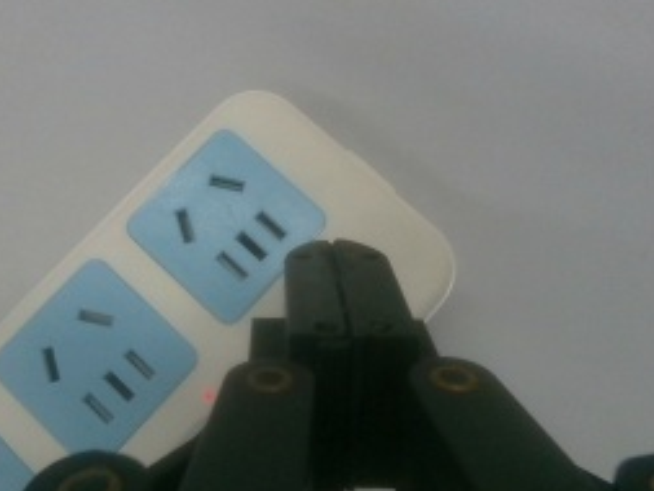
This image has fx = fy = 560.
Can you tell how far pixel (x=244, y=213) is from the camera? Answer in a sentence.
The distance from the camera to pixel (x=244, y=213) is 5.0 inches.

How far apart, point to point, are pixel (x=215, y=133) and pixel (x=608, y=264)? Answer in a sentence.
Measured in 3D, the distance from pixel (x=215, y=133) to pixel (x=608, y=264) is 4.5 inches.

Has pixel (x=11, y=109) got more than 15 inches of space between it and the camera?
no

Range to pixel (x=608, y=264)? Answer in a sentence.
Pixel (x=608, y=264) appears at a camera distance of 6.5 inches.

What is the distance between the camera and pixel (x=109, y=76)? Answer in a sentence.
The distance between the camera and pixel (x=109, y=76) comes out to 6.4 inches.

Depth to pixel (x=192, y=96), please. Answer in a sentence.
In this image, the depth of pixel (x=192, y=96) is roughly 6.4 inches.

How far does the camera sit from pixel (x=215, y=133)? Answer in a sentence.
As far as I can tell, pixel (x=215, y=133) is 5.2 inches from the camera.

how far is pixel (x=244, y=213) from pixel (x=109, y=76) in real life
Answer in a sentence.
The distance separating pixel (x=109, y=76) and pixel (x=244, y=213) is roughly 2.8 inches.

